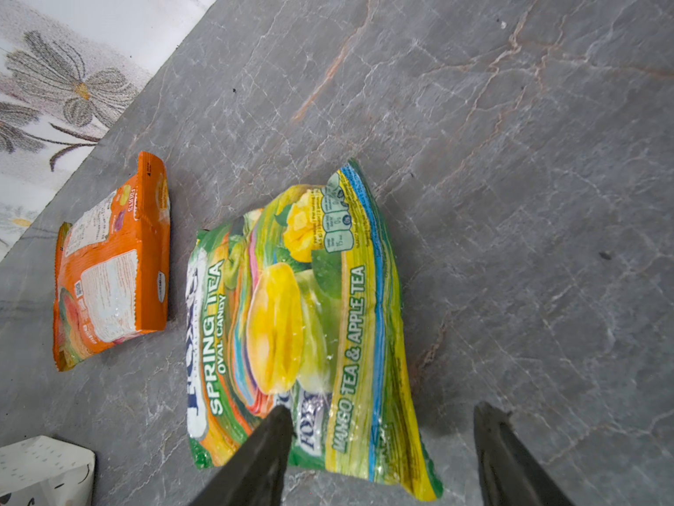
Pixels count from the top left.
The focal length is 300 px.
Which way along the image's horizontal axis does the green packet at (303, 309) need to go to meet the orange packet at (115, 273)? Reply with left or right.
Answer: left
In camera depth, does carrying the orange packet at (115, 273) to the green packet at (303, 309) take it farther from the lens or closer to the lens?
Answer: closer
